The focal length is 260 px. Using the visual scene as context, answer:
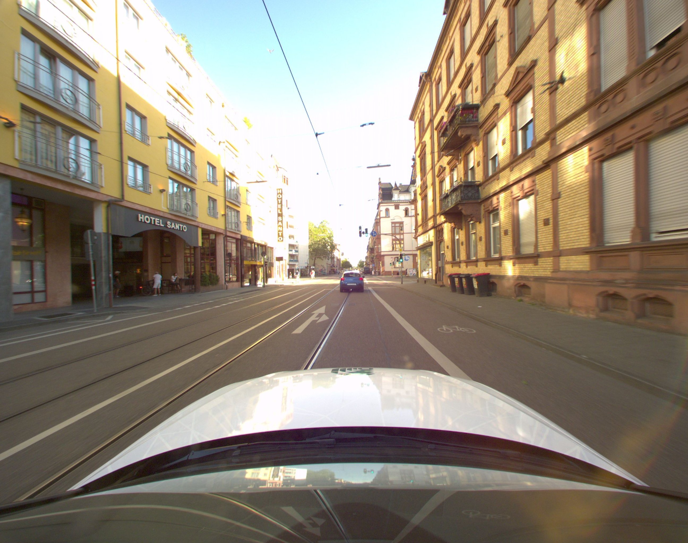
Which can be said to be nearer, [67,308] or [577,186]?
[577,186]

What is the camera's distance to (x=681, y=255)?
4.80 m

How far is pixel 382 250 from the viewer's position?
2352 inches

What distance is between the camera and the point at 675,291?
15.7 ft

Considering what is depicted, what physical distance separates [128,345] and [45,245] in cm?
1176

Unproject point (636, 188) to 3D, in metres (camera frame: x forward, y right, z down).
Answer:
(5.60, 6.26, -1.74)

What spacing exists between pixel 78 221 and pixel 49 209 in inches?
189

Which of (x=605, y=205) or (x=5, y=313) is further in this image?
(x=5, y=313)

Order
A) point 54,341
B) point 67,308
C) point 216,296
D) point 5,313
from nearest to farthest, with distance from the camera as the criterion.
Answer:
point 54,341 → point 5,313 → point 67,308 → point 216,296

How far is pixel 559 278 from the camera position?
7620 mm

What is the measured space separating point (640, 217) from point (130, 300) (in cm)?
2203

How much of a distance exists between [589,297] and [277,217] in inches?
1381

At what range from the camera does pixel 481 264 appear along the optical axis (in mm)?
12877

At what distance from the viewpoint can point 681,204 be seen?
16.3 ft

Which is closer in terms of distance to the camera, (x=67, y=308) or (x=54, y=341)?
(x=54, y=341)

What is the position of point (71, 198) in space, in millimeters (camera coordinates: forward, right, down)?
(11823, -12746, -3218)

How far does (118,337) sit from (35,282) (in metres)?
9.93

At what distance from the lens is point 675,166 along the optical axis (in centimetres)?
501

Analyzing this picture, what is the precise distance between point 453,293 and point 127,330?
1319 cm

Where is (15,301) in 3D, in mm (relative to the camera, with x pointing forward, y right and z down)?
(8948, -11583, 1092)

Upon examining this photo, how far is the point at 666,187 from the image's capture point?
5170 millimetres

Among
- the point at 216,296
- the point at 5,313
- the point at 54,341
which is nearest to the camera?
the point at 54,341

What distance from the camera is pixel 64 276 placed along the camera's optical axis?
1285 centimetres
